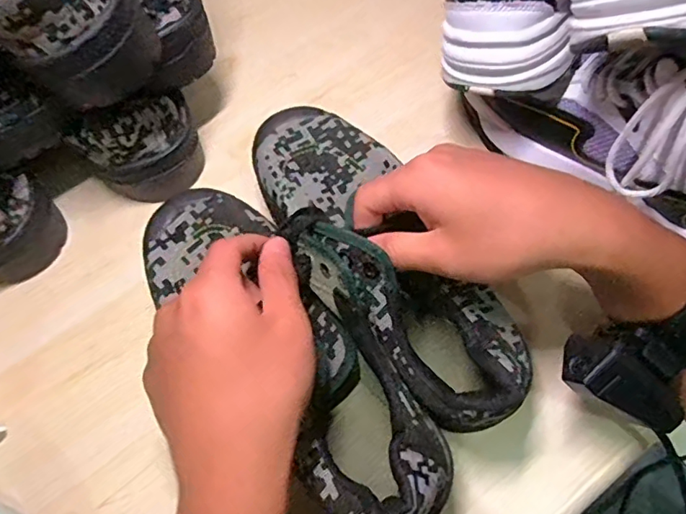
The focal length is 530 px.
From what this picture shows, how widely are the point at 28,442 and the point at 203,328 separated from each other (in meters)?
0.192

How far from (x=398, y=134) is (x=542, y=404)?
0.225m

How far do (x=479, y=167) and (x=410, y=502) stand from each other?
16.2 cm

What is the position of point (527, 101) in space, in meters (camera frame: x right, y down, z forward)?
(0.130, -0.109, 0.362)

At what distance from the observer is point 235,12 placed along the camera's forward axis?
478mm

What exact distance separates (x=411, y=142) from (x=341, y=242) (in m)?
0.155

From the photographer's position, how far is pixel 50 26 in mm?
269

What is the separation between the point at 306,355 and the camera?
0.833 ft

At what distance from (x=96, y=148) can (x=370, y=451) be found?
0.260 metres

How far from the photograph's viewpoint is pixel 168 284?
1.100 ft

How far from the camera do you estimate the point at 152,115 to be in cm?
36.0

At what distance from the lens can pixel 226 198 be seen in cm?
35.3

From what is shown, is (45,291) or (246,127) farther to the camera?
(246,127)

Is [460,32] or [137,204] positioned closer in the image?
[460,32]

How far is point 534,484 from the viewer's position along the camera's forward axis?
30.8 cm

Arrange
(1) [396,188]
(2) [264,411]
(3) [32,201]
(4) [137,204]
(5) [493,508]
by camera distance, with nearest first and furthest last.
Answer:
(2) [264,411], (1) [396,188], (5) [493,508], (3) [32,201], (4) [137,204]

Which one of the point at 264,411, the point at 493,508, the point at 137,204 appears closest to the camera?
the point at 264,411

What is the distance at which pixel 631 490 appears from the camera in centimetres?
46.4

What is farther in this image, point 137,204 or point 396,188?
point 137,204

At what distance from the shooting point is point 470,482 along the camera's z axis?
31.0 centimetres

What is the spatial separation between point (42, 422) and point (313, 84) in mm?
314

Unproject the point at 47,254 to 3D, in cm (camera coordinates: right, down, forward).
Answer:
(-20.7, -0.2, 38.9)

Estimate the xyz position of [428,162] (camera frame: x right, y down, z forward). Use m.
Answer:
(0.043, -0.048, 0.262)
